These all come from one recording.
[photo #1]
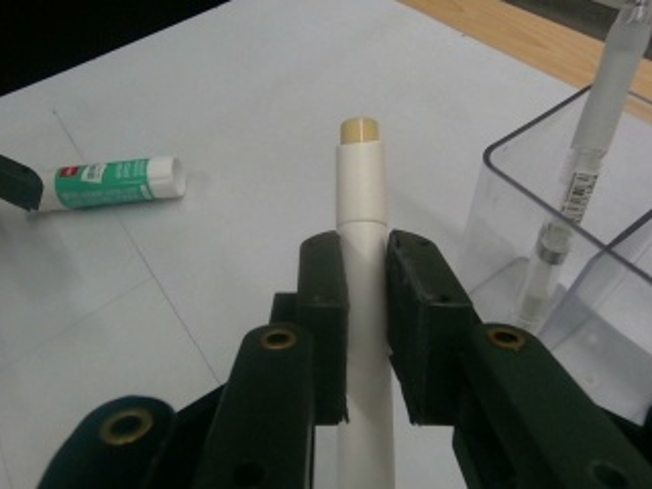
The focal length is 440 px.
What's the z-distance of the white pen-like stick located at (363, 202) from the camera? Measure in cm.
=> 9.8
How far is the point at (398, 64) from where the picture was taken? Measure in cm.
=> 33.7
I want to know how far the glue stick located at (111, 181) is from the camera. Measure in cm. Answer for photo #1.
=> 25.5
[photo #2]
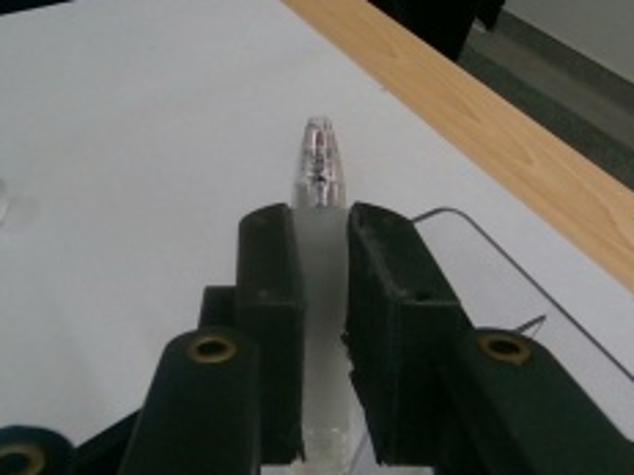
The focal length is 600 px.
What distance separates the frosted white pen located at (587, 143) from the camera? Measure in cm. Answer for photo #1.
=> 14.8
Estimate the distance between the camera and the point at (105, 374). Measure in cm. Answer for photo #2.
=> 24.2
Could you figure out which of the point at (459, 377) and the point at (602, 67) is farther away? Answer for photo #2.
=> point at (602, 67)
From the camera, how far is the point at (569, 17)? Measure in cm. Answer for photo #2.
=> 157.2
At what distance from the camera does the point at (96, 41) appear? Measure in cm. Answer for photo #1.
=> 60.1
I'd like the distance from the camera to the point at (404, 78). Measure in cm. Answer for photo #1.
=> 32.7
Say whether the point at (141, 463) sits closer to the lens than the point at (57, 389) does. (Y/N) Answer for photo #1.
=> Y
